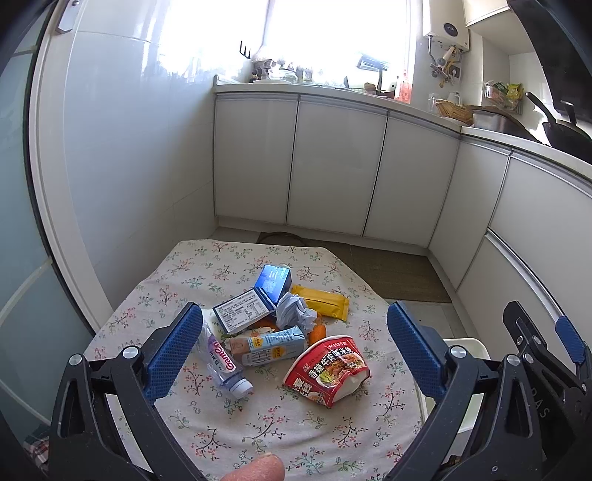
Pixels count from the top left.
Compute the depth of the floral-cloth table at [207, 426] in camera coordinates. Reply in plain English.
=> The camera is 22.8 centimeters from the floral-cloth table at [207, 426].
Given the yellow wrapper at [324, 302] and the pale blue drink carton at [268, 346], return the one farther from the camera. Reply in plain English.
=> The yellow wrapper is deeper.
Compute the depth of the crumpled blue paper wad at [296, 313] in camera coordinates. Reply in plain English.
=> 38.2 centimeters from the camera.
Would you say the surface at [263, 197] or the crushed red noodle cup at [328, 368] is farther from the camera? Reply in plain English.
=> The surface at [263, 197], I'd say.
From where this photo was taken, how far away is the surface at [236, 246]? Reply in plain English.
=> 60.9 centimeters, roughly.
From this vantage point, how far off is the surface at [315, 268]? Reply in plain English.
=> That's 58.3 centimeters.
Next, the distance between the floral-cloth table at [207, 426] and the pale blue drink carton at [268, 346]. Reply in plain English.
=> About 16.3 centimeters, straight-line.
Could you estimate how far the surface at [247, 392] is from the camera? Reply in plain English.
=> The camera is 26.9 centimeters from the surface at [247, 392].
